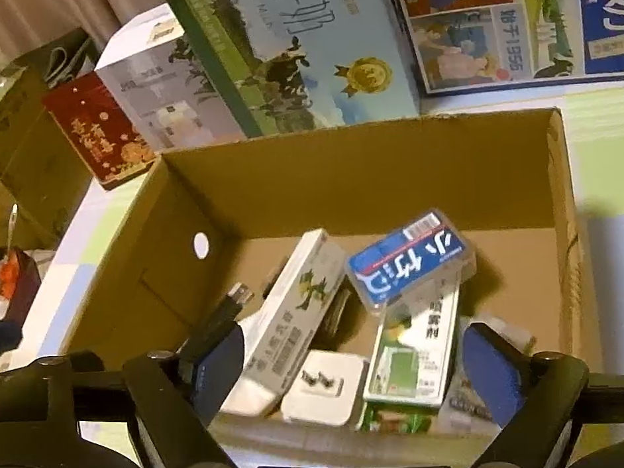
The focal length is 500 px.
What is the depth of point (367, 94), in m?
0.510
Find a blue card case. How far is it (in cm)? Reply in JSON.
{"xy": [408, 265], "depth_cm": 33.9}
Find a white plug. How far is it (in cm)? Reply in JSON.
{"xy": [322, 384], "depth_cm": 33.5}
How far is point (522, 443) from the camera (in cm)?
6.4
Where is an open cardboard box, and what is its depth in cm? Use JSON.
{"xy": [355, 166], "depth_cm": 37.6}
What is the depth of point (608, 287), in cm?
33.9
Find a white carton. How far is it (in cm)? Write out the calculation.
Location: (295, 311)
Opposite edges: (257, 312), (312, 340)
Apparent size = √((312 - 257)² + (340 - 312)²) = 62 px
True size ≈ 4.5 cm
Distance from the camera = focal length × true size / apparent size = 500 × 4.5 / 62 = 36.3 cm
